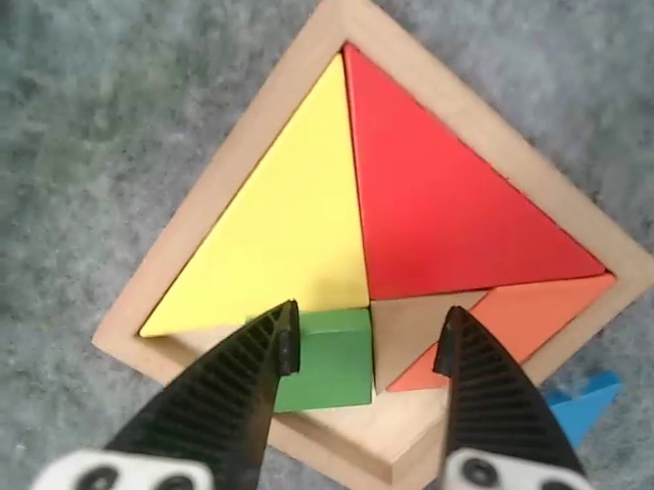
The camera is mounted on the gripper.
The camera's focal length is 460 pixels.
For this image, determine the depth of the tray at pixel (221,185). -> Approximately 13 cm
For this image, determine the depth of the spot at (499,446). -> Approximately 8 cm
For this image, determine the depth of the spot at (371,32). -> Approximately 11 cm
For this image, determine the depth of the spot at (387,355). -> Approximately 15 cm
